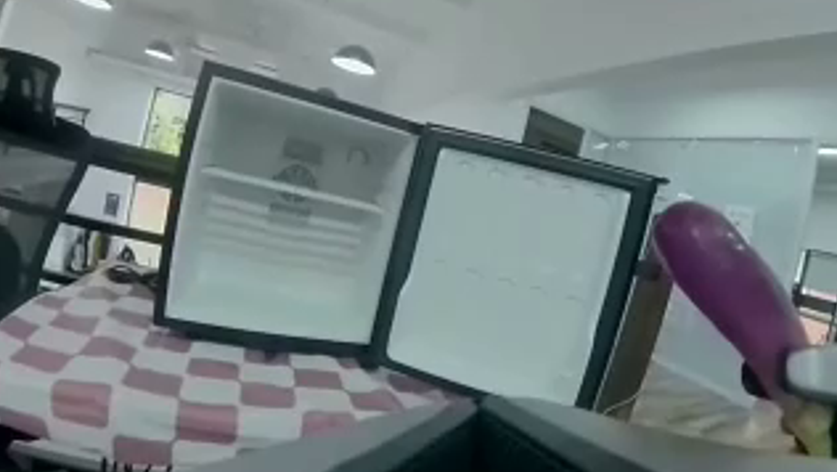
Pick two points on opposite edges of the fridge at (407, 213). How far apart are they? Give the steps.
Actual size ~ 46.5 cm
Edge pixels: (368, 365), (430, 126)
Apparent size = sqrt((430 - 368)**2 + (365 - 126)**2) = 247 px
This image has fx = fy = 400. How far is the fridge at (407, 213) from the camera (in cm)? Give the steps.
Distance = focal length * actual size / apparent size = 400 * 46.5 / 247 = 75.3 cm
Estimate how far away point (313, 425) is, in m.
0.524
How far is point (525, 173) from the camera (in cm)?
68.3
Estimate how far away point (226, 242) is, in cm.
81.4
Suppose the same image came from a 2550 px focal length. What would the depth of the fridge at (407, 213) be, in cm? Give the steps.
Distance = focal length * actual size / apparent size = 2550 * 46.5 / 247 = 480.1 cm
